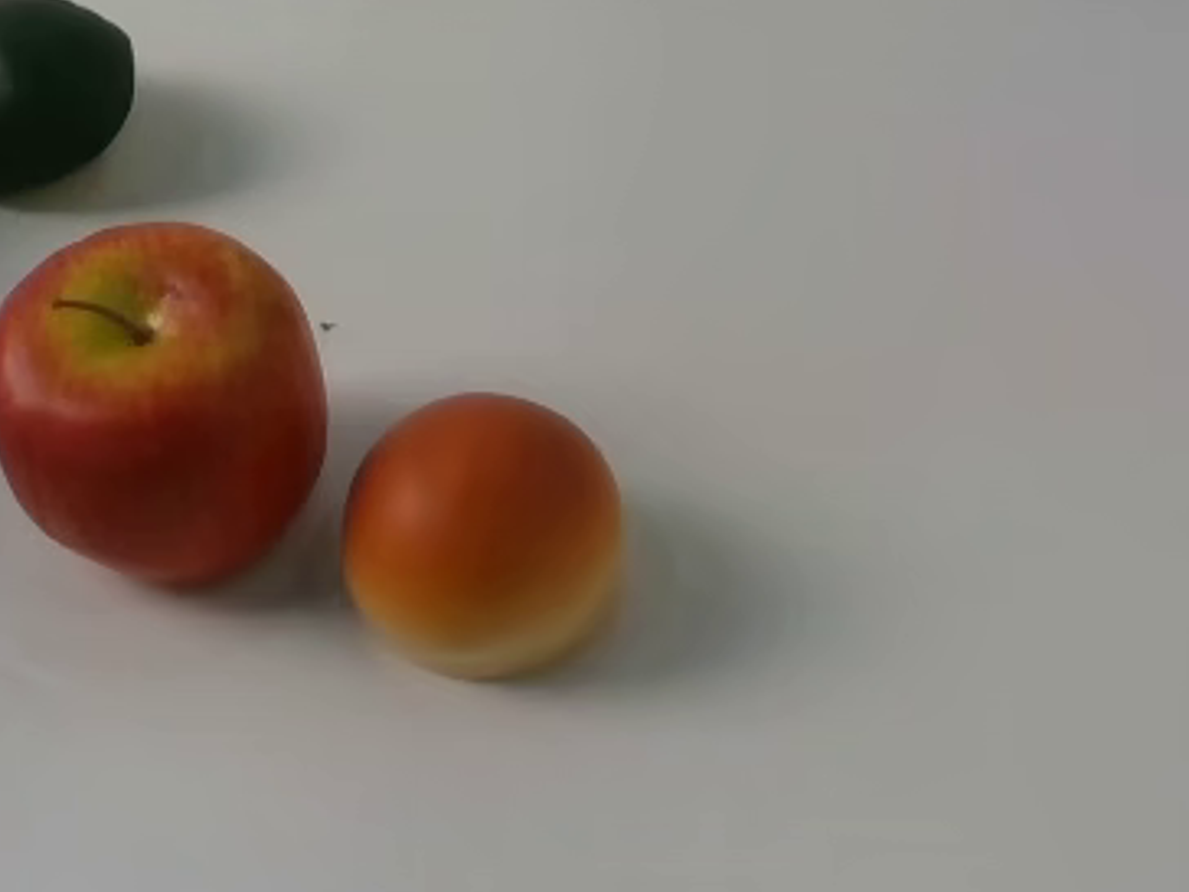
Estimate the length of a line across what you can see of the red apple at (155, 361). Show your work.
True size ~ 8.3 cm
Edge pixels: (155, 223), (155, 579)
Size in the image = 579 - 223 = 356 px
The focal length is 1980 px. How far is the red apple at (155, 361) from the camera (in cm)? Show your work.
Distance = focal length * true size / size in the image = 1980 * 8.3 / 356 = 46.2 cm
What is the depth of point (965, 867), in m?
0.426
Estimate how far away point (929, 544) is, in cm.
48.4
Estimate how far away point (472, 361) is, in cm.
52.7
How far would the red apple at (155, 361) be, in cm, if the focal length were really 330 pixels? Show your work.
Distance = focal length * true size / size in the image = 330 * 8.3 / 356 = 7.7 cm
